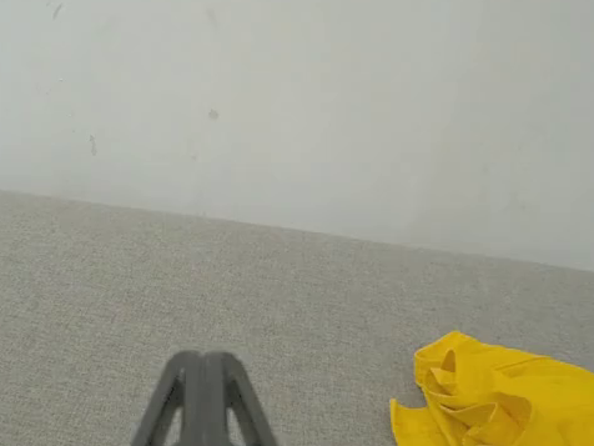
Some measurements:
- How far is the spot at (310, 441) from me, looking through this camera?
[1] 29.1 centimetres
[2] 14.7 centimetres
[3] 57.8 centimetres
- 1
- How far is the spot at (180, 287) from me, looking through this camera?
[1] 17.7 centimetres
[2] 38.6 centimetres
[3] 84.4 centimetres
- 2
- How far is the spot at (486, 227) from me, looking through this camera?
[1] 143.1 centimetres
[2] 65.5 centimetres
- 2
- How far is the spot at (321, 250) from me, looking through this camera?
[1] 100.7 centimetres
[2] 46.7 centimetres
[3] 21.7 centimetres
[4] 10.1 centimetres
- 2
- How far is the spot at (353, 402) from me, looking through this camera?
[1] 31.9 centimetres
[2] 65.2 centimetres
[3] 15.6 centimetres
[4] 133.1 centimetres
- 1
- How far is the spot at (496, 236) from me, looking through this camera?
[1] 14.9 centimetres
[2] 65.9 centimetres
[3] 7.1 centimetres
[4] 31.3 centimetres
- 2
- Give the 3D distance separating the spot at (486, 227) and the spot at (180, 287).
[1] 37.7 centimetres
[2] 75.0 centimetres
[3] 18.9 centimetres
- 1
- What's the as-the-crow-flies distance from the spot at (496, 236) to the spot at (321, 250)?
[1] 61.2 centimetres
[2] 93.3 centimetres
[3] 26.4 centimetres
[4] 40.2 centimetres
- 3
